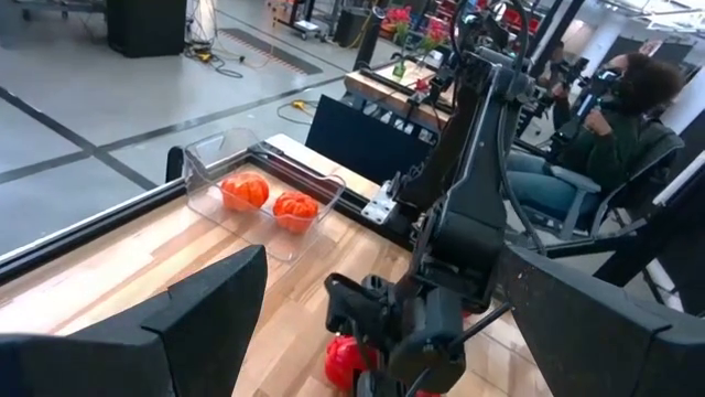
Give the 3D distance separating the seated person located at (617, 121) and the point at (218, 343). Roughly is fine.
about 221 centimetres
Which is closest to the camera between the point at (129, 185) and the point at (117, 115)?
the point at (129, 185)
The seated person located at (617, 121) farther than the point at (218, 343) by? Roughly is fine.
about 170 centimetres
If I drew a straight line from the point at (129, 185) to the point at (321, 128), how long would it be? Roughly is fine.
about 105 centimetres
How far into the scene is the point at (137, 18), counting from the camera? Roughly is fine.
about 294 centimetres
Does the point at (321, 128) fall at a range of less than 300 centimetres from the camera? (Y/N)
Y
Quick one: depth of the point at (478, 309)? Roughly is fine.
about 33 centimetres
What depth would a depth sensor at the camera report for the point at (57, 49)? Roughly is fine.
about 281 centimetres
